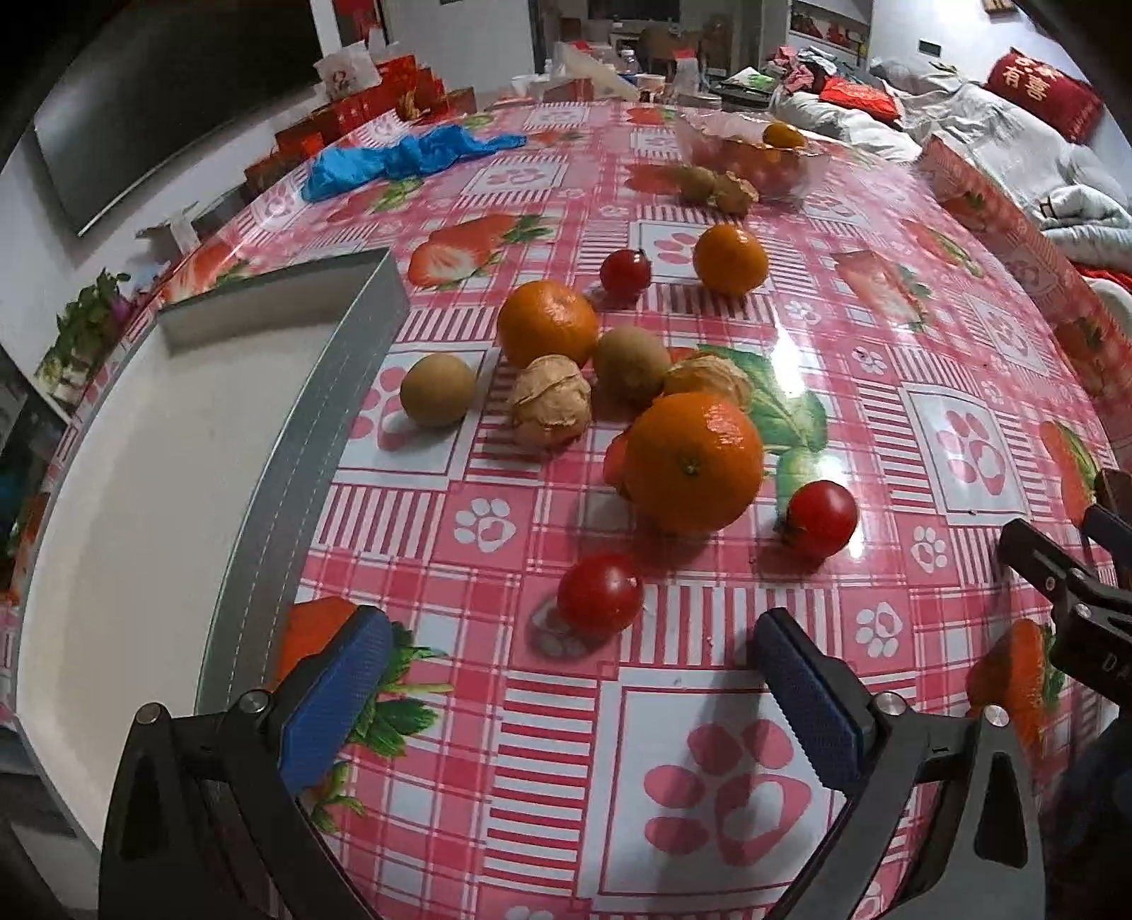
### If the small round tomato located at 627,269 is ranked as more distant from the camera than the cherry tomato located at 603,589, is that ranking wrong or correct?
correct

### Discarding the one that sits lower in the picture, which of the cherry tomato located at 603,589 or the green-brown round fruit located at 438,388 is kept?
the green-brown round fruit

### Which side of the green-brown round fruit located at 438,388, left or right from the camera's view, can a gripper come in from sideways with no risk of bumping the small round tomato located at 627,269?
left

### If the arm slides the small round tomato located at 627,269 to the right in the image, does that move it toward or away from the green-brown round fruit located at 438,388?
away from

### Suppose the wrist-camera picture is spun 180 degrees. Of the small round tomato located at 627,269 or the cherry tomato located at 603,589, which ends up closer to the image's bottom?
the small round tomato

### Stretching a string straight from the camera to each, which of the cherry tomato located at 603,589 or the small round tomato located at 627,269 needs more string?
the small round tomato

